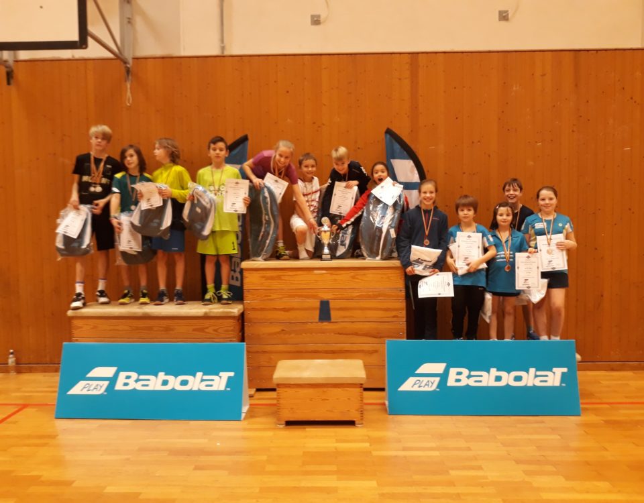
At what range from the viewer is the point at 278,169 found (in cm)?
454

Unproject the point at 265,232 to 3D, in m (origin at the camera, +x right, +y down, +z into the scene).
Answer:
(-0.44, -0.15, 4.54)

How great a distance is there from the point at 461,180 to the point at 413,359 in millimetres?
1853

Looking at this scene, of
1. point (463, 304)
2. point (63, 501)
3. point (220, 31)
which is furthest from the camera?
point (220, 31)

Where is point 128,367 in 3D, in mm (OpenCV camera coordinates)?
(-1259, 757, 3775)

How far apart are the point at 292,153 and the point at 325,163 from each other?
37 cm

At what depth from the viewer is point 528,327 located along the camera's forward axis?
4.59 m

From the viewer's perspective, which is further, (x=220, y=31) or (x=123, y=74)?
(x=220, y=31)

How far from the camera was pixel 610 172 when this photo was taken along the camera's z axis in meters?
4.93

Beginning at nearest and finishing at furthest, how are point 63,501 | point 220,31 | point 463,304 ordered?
point 63,501 → point 463,304 → point 220,31

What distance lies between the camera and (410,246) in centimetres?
432

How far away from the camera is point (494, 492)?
105 inches

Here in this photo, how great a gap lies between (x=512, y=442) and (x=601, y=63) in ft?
11.1

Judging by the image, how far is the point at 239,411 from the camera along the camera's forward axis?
3.70 meters

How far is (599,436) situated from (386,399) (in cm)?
132

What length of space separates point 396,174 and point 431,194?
1.86 feet

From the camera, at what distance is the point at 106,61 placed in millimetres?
4953

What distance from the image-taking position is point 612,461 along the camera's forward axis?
3021mm

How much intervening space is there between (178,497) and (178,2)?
5031mm

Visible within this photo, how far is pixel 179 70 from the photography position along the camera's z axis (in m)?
4.95

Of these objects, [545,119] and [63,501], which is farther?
[545,119]

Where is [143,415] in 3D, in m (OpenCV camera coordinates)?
(-1.15, 1.05, 3.73)

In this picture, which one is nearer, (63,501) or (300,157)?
(63,501)
